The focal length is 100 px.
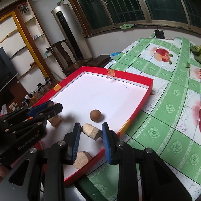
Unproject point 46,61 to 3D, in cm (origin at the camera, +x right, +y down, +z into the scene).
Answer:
(-105.1, -79.3, 154.4)

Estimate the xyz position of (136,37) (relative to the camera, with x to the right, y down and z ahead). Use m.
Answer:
(0.543, -0.909, 1.089)

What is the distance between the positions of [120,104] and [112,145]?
120 millimetres

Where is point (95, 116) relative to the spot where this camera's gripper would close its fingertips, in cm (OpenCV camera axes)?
(0.5, -1.1, 3.3)

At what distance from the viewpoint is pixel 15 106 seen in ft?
4.234

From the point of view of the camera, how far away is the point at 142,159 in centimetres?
6.4

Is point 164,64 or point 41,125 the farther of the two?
point 164,64

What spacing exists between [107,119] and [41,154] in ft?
0.418

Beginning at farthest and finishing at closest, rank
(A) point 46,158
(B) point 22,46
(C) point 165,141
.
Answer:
(B) point 22,46
(C) point 165,141
(A) point 46,158

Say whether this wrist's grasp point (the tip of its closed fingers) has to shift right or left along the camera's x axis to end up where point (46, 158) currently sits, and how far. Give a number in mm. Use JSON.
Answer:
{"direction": "left", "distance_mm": 30}

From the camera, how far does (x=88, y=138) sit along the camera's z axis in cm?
15.1

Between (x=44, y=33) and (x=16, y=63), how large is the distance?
754 mm

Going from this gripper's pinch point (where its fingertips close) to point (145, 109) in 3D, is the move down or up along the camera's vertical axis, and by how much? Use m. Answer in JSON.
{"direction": "up", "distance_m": 0.021}

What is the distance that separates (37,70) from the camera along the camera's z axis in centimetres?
147.4

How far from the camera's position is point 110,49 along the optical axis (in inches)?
61.80

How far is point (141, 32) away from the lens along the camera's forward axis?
0.974m

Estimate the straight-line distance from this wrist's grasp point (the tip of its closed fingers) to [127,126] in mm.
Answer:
55

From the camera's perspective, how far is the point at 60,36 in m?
1.453

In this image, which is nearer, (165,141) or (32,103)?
(165,141)

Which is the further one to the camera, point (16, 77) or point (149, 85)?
point (16, 77)

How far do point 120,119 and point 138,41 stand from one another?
40.4cm

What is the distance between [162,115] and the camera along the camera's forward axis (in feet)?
0.493

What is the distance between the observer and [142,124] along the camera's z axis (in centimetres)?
15.4

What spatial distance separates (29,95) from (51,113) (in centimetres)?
173.7

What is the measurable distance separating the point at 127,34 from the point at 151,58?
4.056 feet

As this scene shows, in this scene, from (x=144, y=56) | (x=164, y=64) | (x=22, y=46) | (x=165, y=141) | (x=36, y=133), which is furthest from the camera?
(x=22, y=46)

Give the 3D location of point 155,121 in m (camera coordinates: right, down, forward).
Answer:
(0.099, 0.036, 0.148)
